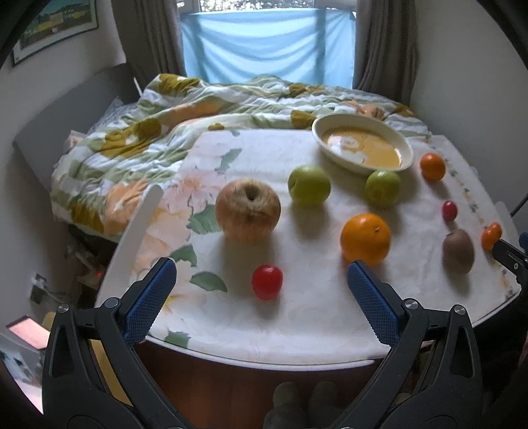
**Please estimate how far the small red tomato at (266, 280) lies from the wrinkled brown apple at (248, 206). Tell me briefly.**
Estimated: 7.3 centimeters.

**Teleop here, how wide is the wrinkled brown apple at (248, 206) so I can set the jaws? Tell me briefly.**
Roughly 6.6 centimeters.

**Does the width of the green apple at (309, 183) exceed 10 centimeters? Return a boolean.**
false

